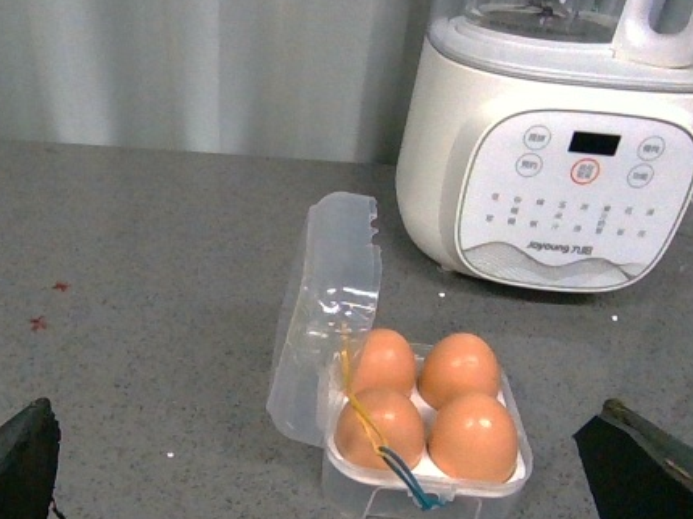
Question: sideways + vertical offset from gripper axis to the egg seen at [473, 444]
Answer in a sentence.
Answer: Lining up the fingers on the egg seen at [473, 444] means moving them 86 mm right and 135 mm down.

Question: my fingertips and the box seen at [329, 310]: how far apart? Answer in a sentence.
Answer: Right now, the box is 148 mm from the gripper tips.

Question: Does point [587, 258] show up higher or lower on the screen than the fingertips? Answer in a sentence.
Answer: In the 2D image, point [587, 258] appears higher than the fingertips.

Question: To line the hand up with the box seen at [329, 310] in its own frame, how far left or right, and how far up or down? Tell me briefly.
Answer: Go 17 mm right and 62 mm down.

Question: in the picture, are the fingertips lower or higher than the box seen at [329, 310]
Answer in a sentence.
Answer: The fingertips are lower in the picture.

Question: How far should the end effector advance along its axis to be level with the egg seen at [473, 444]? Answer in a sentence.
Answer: Depth-wise, along the approach, the egg seen at [473, 444] lies in front of the fingers by 137 mm.

